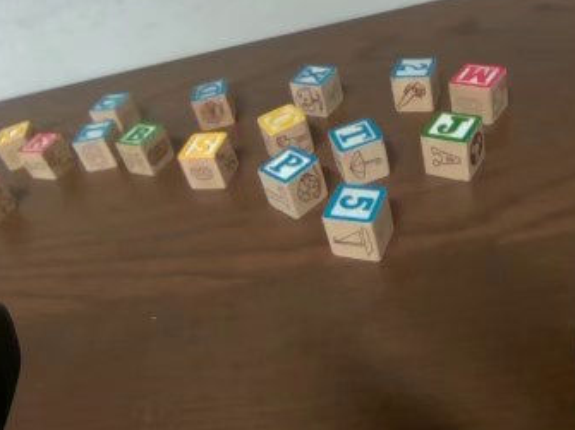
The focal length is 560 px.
In a y-up frame laid over the photo, is the y component of the offset vector from the red-rimmed cube seen at (478, 84) toward the block seen at (359, 211) negative or positive? Answer: Negative
Pick the item nearer the photo's right edge: the block seen at (359, 211) or the red-rimmed cube seen at (478, 84)? Answer: The red-rimmed cube
Is the block seen at (359, 211)'s pixel column index in the image lower than the red-rimmed cube seen at (478, 84)'s? Answer: Yes
